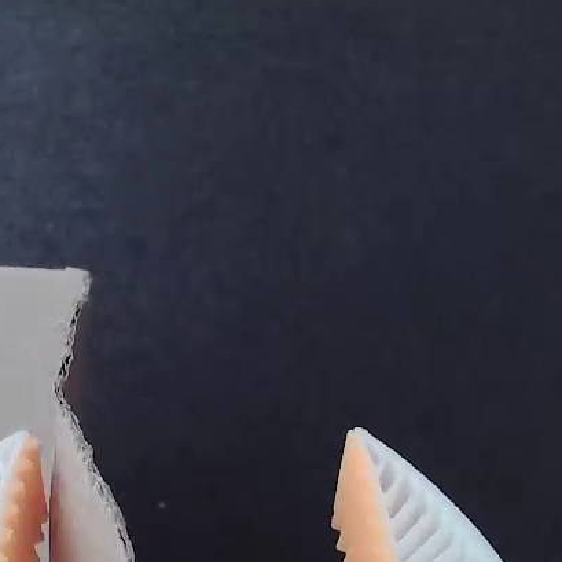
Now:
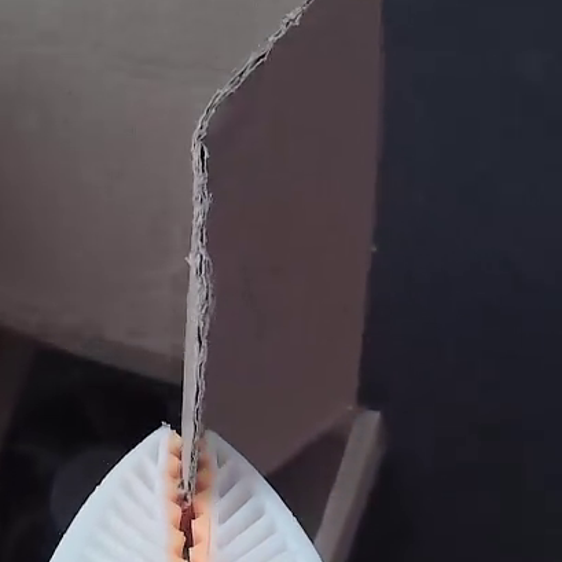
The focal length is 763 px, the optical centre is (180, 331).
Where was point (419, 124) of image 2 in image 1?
[207, 340]
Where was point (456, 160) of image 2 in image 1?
[253, 380]
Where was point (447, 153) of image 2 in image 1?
[241, 372]
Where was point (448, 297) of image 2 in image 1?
[251, 550]
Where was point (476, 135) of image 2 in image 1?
[277, 342]
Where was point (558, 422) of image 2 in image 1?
out of view
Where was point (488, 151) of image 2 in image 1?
[292, 361]
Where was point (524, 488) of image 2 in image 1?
out of view
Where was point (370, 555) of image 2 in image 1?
out of view
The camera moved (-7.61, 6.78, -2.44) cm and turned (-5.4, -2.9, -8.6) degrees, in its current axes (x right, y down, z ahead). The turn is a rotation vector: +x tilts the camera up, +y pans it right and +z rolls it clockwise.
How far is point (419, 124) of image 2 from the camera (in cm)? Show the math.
Match in image 1: (207, 340)
Lens distortion: too large to triangulate
Depth ≈ 29.5 cm
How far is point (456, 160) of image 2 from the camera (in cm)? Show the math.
Match in image 1: (253, 380)
Lens distortion: too large to triangulate
Depth ≈ 28.7 cm
